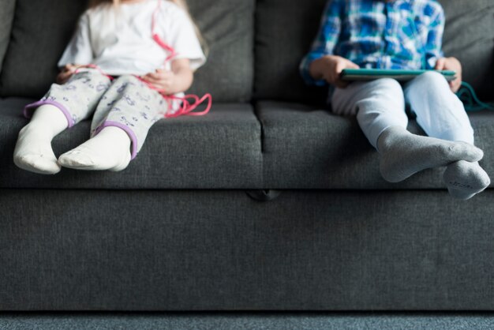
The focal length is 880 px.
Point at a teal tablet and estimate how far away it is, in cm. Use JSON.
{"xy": [389, 74], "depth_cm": 172.3}
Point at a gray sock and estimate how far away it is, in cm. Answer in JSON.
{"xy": [418, 153], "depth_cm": 147.1}
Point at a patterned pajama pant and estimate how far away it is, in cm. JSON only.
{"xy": [106, 103], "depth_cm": 171.3}
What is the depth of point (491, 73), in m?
2.035
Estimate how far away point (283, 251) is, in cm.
166.2
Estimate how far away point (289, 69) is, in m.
2.104
